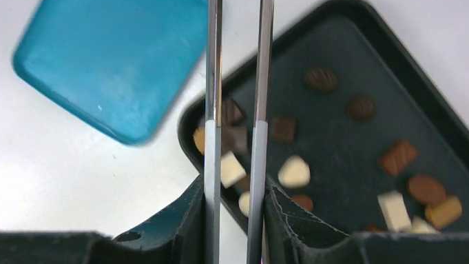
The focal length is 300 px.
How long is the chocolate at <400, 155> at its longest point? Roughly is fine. around 0.04 m
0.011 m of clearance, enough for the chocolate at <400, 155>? no
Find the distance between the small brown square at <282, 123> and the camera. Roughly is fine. Depth: 0.31 m.
